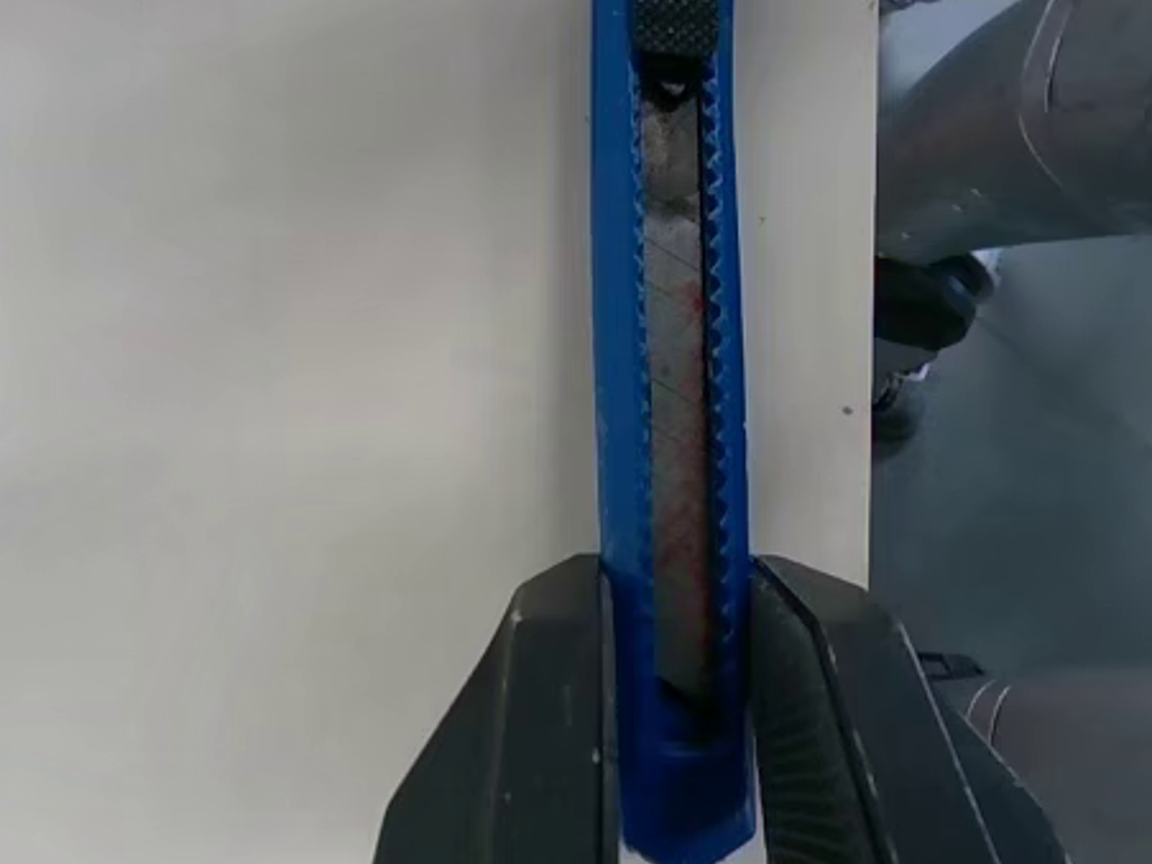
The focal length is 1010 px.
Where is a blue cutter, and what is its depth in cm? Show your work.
Position in the image: (662, 346)
Edges: (595, 396), (743, 392)
Span in pixels = √((743 − 595)² + (396 − 392)²) = 148 px
Actual span ≈ 1.4 cm
Distance = focal length × actual span ÷ span in pixels = 1010 × 1.4 ÷ 148 = 9.6 cm
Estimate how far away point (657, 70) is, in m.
0.099
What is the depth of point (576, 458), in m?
0.106
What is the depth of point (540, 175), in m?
0.107
